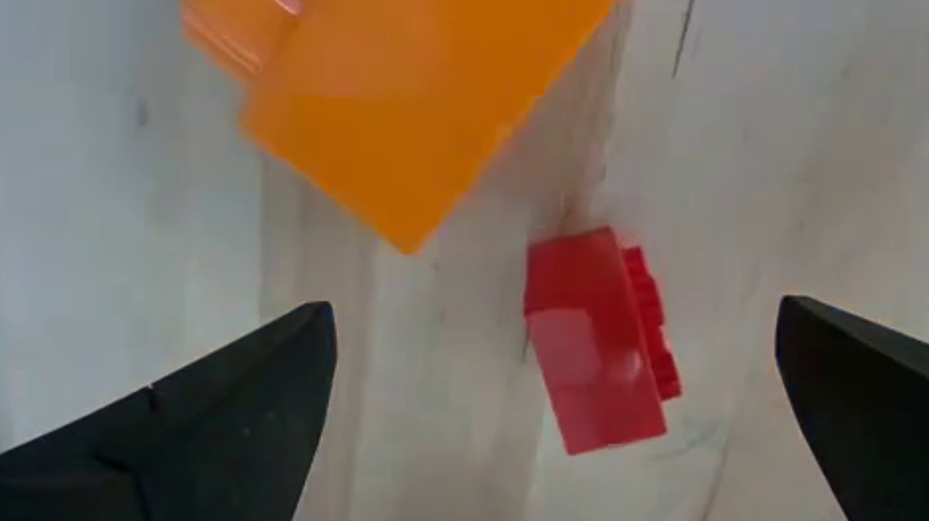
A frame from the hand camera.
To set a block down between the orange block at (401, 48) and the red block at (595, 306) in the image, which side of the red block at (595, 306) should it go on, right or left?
Left.
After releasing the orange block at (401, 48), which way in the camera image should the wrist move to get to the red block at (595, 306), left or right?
Right.
